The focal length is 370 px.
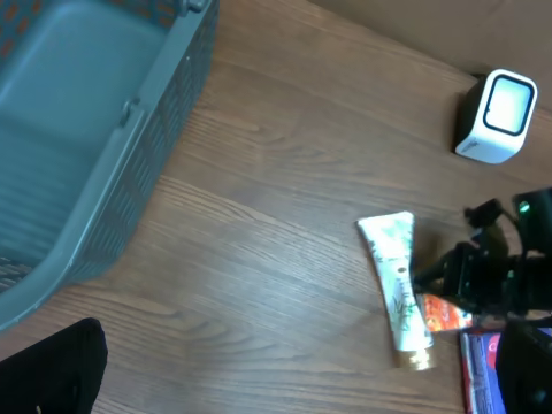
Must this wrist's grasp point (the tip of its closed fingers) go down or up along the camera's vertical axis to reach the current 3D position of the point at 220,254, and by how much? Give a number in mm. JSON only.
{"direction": "down", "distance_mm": 30}

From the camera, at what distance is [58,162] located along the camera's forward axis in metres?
0.483

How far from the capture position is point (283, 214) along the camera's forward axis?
1.760 ft

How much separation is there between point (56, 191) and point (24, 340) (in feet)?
0.592

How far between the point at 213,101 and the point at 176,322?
0.315 m

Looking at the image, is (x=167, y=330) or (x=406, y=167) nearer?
(x=167, y=330)

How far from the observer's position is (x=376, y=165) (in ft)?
1.898

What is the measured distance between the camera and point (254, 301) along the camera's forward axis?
0.502m

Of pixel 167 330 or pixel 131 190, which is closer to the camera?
pixel 131 190

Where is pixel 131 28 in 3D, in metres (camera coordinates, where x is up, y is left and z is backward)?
(0.257, 0.206, -0.544)

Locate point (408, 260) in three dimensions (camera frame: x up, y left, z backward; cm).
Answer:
(-7.9, -19.5, -53.9)

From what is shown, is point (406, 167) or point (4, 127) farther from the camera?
point (406, 167)

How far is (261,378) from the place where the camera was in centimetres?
48.1

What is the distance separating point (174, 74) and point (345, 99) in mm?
387

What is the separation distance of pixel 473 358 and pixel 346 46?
0.523 m

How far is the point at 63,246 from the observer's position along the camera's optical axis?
220 mm

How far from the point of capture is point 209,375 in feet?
1.550

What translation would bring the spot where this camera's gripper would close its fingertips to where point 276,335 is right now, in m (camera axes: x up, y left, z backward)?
(-0.136, 0.003, -0.401)

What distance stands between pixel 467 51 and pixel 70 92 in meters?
0.612

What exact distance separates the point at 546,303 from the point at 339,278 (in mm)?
250

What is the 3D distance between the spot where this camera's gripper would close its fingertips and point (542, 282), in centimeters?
36.0

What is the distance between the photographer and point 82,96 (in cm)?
50.9

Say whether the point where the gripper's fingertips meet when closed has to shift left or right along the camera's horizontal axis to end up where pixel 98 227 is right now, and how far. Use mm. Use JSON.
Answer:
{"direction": "left", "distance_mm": 120}

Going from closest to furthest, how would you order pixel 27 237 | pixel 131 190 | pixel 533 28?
pixel 131 190 → pixel 27 237 → pixel 533 28

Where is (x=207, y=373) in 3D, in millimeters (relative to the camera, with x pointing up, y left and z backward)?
(-209, 86, -473)

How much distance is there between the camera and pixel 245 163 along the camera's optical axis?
545mm

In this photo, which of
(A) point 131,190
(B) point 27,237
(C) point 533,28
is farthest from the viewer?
(C) point 533,28
